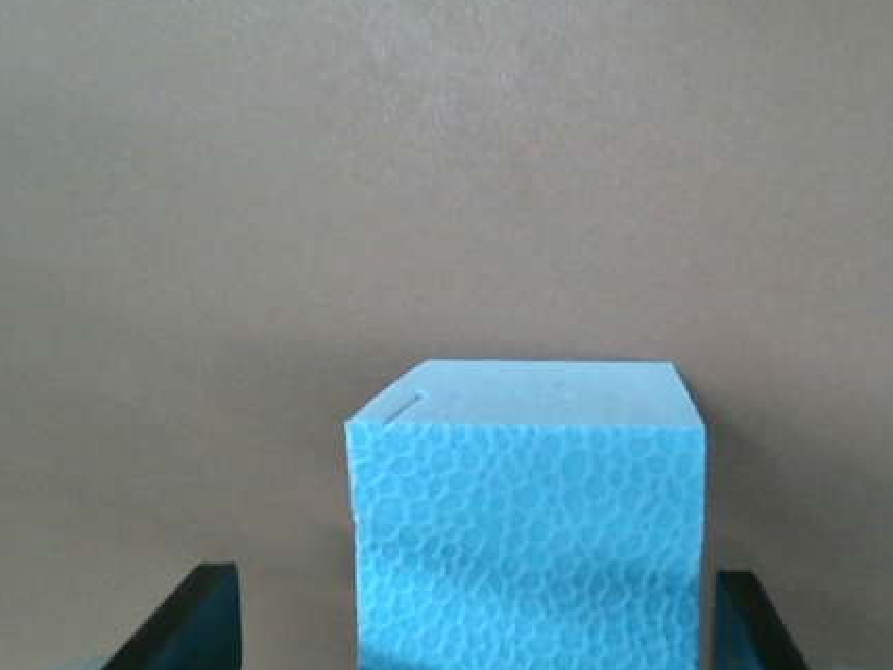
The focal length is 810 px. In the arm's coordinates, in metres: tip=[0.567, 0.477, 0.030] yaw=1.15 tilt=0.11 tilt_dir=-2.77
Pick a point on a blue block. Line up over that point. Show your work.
Blue block: pixel (531, 562)
Spot straight below the gripper: (484, 587)
Offset right in the image ≈ 0.012 m
Offset up in the image ≈ 0.016 m
Image right, in the arm's axes = (cos(yaw), sin(yaw)) = (cos(1.15), sin(1.15)) = (0.408, 0.913)
Image up, in the arm's axes = (-sin(yaw), cos(yaw)) = (-0.913, 0.408)
Move = offset right × image right + offset up × image up = 0.012 × (0.408, 0.913) + 0.016 × (-0.913, 0.408) = (-0.010, 0.017) m
New position = tip + move = (0.567, 0.477) + (-0.010, 0.017) = (0.557, 0.494) m
Length of the move = √((-0.010)² + 0.017²) = 0.01972 m
Already lined up (within 0.02 m)? 0.01972 < 0.02, so yes
